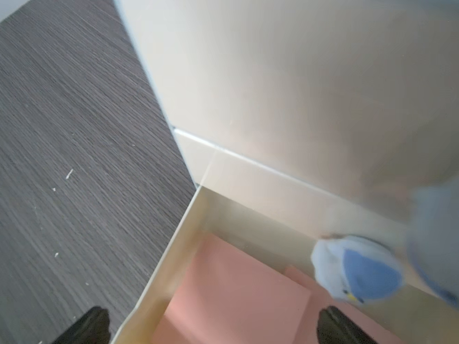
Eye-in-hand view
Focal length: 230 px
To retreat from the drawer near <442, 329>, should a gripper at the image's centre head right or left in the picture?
left
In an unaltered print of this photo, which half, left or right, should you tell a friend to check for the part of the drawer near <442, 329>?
right
